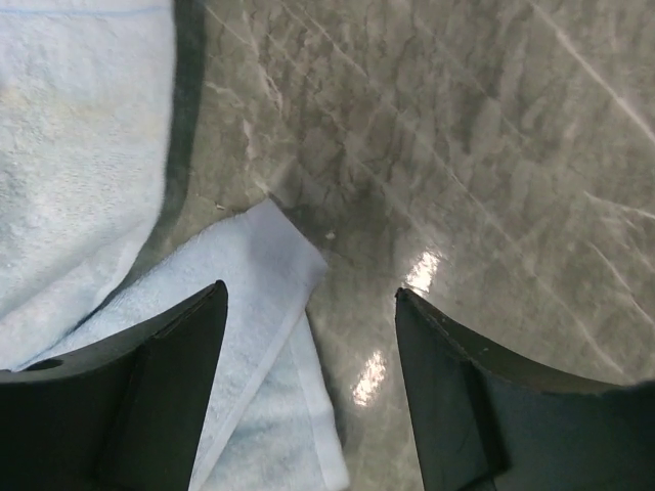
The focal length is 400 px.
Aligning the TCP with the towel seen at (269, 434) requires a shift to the left.
